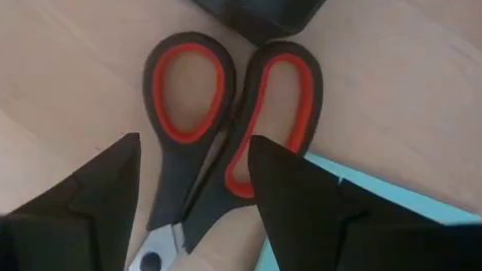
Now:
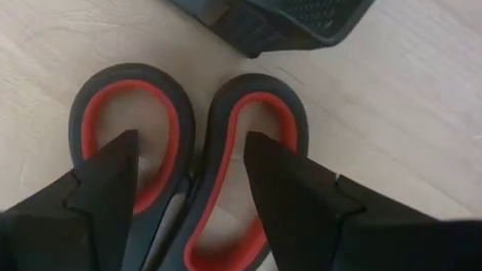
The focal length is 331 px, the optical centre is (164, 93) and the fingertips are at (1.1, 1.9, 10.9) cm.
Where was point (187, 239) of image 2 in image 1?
[226, 167]
